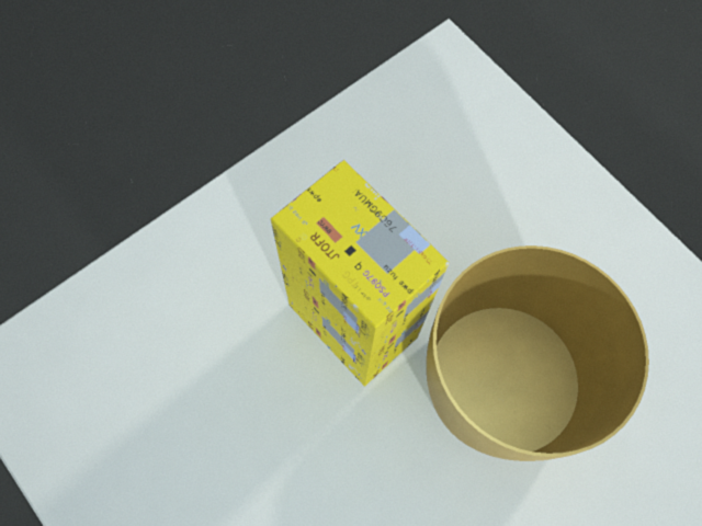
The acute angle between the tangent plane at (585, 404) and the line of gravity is 9°.
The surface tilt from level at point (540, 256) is 89°.
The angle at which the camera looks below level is 70°.
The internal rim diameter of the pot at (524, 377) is 127 millimetres.
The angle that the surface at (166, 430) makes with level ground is 0°.
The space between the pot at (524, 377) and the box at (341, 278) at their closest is 5 millimetres.
